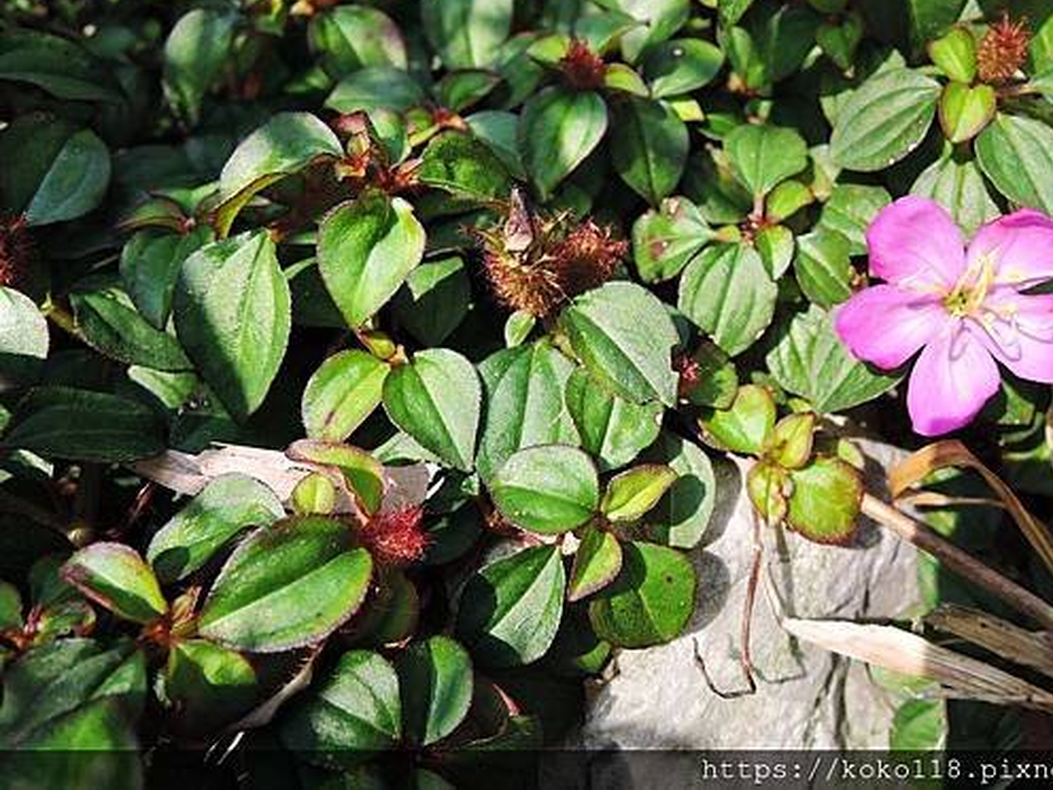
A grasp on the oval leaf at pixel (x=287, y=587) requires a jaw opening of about 2 centimeters.
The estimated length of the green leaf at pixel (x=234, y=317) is 3 centimeters.
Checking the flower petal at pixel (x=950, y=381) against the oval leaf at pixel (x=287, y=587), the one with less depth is the oval leaf.
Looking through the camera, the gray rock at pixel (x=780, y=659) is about 34 centimeters away.
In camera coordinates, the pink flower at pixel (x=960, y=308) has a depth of 33 centimeters.
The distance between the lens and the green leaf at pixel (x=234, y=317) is 31 centimeters.
